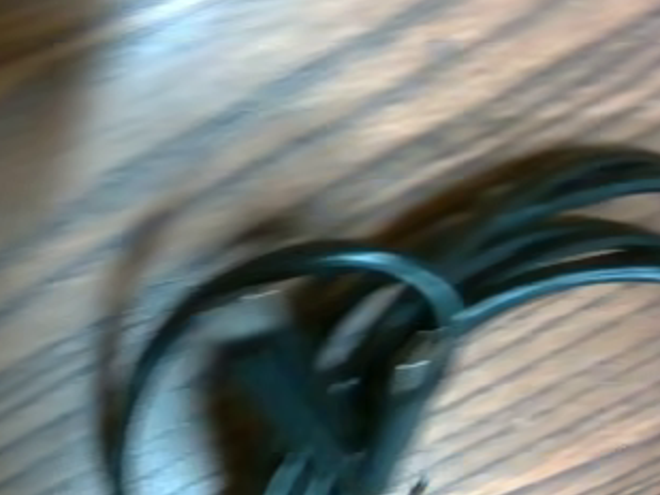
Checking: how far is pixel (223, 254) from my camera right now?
0.121 metres
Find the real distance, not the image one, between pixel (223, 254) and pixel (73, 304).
0.027 metres
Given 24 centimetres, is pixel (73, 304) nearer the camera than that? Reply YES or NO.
YES
